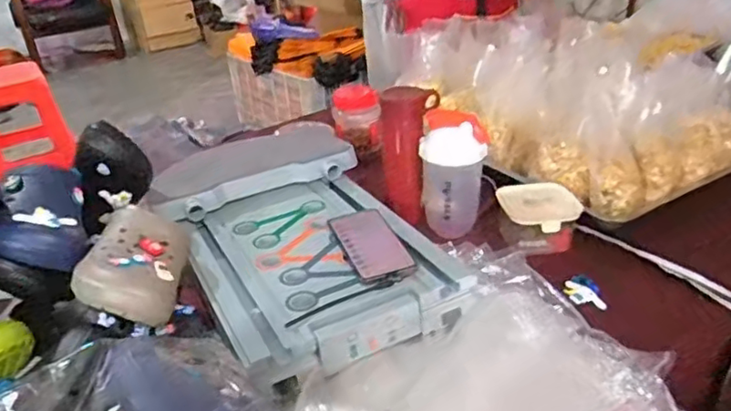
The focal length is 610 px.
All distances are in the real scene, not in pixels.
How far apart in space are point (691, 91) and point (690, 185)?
0.16 metres

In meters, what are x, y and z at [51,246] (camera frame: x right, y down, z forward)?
(-0.365, 0.048, 0.692)

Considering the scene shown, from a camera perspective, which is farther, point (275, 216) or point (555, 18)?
point (555, 18)

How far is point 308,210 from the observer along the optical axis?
93.8cm

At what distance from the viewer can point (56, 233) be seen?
0.70 m

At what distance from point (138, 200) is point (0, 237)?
0.790ft

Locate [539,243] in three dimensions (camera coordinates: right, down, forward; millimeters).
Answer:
(257, 57, 902)

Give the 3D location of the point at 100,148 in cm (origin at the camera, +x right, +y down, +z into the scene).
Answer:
(-37.6, -8.1, 85.2)

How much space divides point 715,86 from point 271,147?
765 mm

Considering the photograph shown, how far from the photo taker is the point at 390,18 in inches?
91.39

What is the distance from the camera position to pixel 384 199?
102.9 cm

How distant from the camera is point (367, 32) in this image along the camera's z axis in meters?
2.53

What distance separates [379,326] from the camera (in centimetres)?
71.5

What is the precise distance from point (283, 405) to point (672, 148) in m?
0.78

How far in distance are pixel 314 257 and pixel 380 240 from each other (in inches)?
3.61

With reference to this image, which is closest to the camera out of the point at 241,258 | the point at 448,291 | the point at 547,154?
the point at 448,291

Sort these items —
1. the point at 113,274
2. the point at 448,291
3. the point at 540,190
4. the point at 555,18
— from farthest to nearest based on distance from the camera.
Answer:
the point at 555,18 → the point at 540,190 → the point at 448,291 → the point at 113,274

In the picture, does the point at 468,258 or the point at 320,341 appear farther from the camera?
the point at 468,258

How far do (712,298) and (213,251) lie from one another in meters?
0.69

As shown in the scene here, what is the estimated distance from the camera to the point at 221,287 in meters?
0.77

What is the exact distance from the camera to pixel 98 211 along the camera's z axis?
89.4 centimetres

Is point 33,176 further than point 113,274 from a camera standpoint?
Yes

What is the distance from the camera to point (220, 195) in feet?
3.08
